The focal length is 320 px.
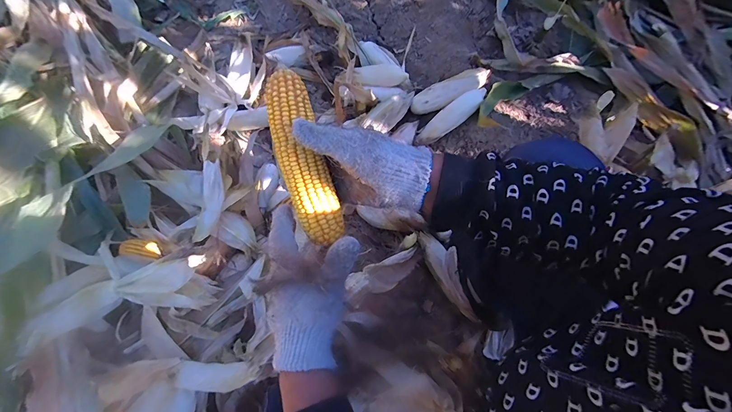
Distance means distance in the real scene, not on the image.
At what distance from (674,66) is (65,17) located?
1.723 metres

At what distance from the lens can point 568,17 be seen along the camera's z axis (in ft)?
3.518

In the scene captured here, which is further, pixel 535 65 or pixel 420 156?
pixel 535 65

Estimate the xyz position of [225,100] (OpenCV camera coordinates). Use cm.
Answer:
(-43.2, -32.5, 99.3)

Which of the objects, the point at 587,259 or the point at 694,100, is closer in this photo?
the point at 587,259

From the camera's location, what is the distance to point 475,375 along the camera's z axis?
0.784 metres

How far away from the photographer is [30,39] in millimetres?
872

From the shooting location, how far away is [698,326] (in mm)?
184

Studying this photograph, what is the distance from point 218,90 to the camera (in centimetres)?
97.6

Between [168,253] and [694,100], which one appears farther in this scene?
[694,100]

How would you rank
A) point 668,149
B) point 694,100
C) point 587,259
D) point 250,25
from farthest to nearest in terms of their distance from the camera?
point 250,25, point 694,100, point 668,149, point 587,259

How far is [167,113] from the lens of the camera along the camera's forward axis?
1.017 metres

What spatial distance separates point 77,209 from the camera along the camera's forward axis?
0.790 meters

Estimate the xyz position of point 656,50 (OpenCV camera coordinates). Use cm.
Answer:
(87.8, -47.1, 97.8)

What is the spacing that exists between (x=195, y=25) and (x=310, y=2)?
1.401 feet

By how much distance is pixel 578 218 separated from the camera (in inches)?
11.98

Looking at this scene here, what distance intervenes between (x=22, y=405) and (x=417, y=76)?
3.961 ft

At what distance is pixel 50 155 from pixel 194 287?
522 millimetres

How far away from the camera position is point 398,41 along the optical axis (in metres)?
1.099

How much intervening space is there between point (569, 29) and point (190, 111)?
1.291m

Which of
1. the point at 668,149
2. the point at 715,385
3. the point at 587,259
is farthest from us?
the point at 668,149

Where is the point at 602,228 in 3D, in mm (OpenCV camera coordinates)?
(212, 20, 290)

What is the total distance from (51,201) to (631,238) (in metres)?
0.951
